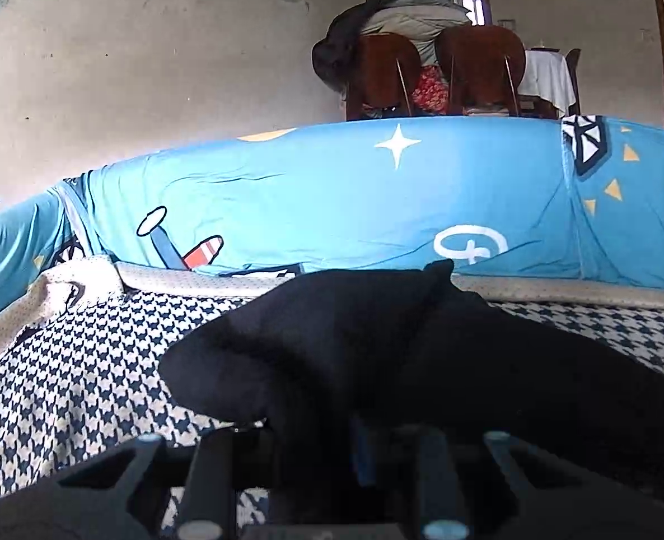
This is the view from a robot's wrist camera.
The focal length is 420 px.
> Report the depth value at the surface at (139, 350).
Roughly 39.9 cm
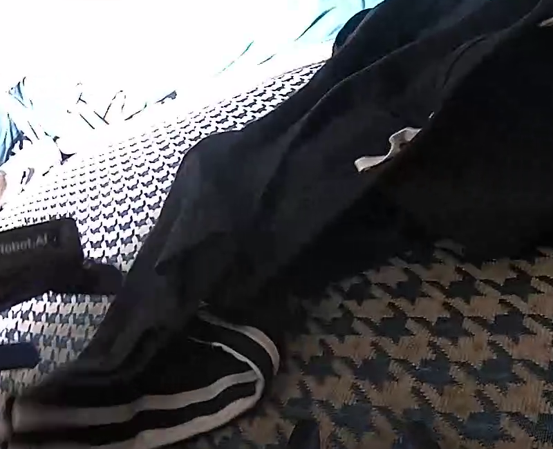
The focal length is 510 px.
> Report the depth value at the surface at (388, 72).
Roughly 21.4 cm
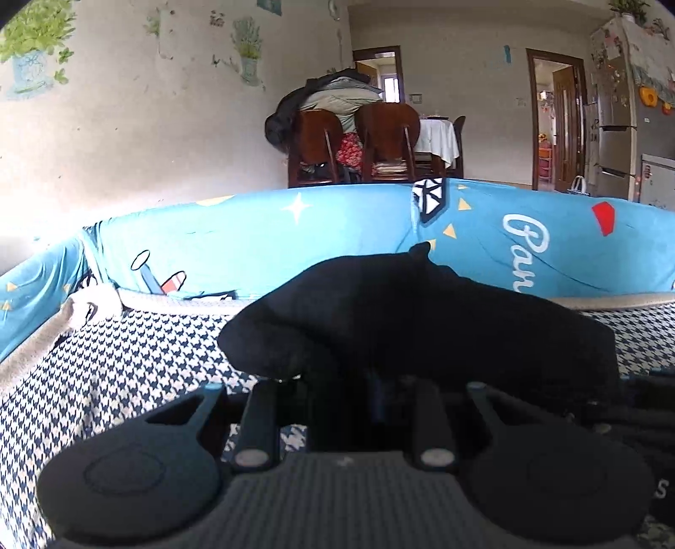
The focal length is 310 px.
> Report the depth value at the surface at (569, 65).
Roughly 263.2 cm
